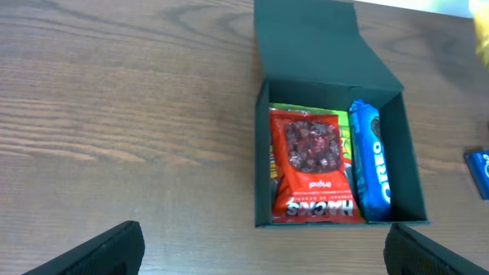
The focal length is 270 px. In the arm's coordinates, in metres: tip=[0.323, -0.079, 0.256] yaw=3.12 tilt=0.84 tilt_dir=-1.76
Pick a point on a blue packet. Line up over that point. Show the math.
Blue packet: at (373, 187)
Going straight down, the gripper lands at: (222, 241)
Error right in the image ≈ 0.194 m
Error up in the image ≈ 0.069 m
Image right, in the arm's axes = (cos(yaw), sin(yaw)) = (cos(3.12), sin(3.12)) = (-1.000, 0.022)
Image up, in the arm's axes = (-sin(yaw), cos(yaw)) = (-0.022, -1.000)
Move = error right · image right + error up · image up = 0.194 · (-1.000, 0.022) + 0.069 · (-0.022, -1.000) = (-0.196, -0.065) m
New position = tip + move = (0.323, -0.079) + (-0.196, -0.065) = (0.127, -0.144) m
Length of the move = √((-0.196)² + (-0.065)²) = 0.206 m
Lined up to begin with (within 0.02 m)? 0.206 ≥ 0.02, so no
